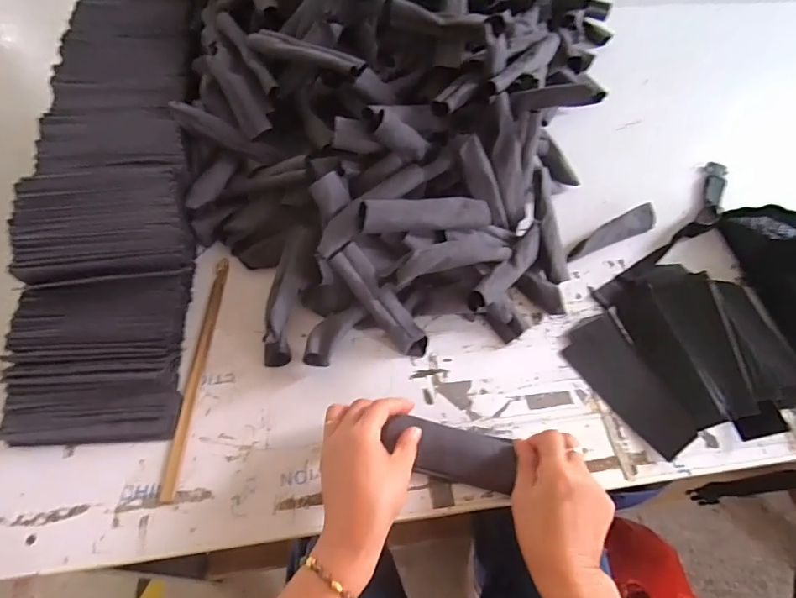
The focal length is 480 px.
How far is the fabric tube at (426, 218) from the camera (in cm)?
52.1
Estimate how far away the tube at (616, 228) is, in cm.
62.0
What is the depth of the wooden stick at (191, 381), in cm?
50.5
